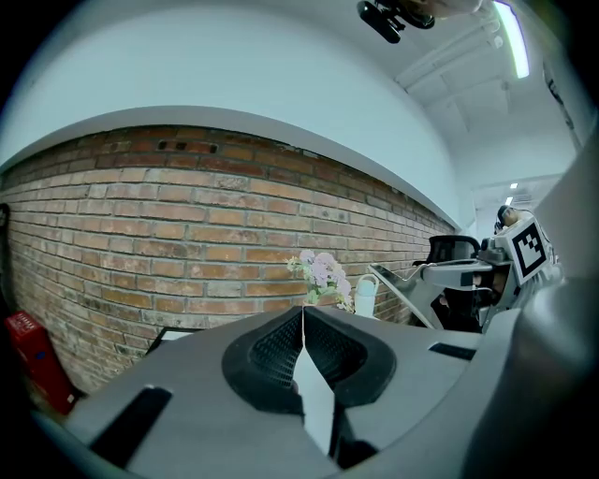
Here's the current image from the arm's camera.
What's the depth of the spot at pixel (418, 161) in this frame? 70 cm
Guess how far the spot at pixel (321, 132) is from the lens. 39 cm
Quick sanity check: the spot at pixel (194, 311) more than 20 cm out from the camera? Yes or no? Yes
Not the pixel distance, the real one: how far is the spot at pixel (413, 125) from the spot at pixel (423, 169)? 38 cm
